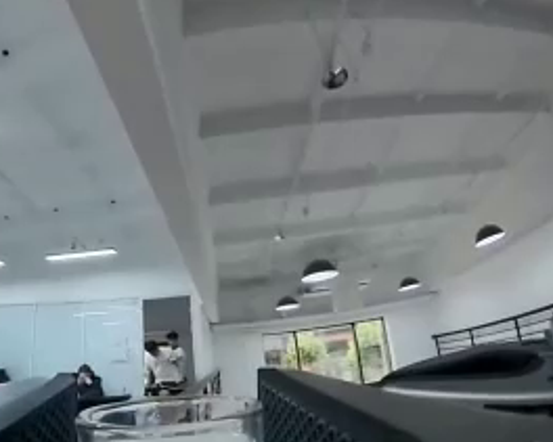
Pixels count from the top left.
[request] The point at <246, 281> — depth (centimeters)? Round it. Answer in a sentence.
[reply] The point at <246, 281> lies at roughly 795 cm from the camera.
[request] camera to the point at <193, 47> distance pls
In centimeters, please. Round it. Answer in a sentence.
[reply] The camera is separated from the point at <193, 47> by 267 cm.
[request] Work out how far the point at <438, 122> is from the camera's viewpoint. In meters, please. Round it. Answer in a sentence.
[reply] From the viewpoint of this photo, the point at <438, 122> is 4.73 m away.
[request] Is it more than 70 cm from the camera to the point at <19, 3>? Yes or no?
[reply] Yes
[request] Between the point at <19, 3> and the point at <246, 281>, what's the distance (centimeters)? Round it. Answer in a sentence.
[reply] The point at <19, 3> and the point at <246, 281> sit about 723 cm from each other.
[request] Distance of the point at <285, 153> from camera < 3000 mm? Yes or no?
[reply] No
